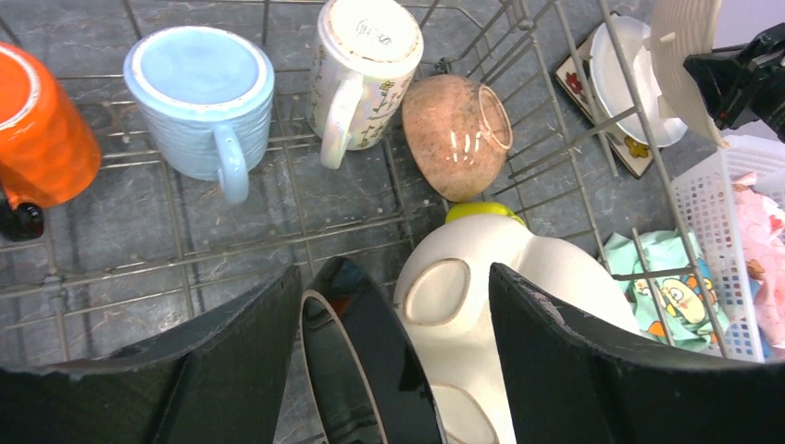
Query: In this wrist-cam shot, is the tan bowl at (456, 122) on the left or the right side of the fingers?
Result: right
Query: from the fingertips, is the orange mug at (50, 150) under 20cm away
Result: no
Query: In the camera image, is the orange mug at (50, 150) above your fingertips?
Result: yes
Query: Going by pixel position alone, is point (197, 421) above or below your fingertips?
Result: below
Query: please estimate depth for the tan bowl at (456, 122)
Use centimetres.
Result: roughly 35.0cm
